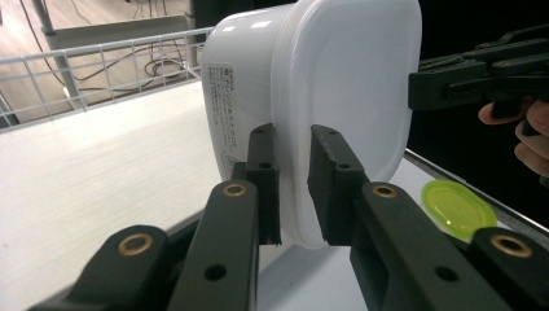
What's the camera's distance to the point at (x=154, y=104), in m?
0.264 metres

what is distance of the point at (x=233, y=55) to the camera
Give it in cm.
14.7 centimetres

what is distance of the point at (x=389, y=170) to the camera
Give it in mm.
197 millimetres

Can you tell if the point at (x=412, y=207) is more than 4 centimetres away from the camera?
Yes

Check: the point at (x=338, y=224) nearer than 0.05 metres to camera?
No

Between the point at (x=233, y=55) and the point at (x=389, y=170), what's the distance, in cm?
13.0 centimetres

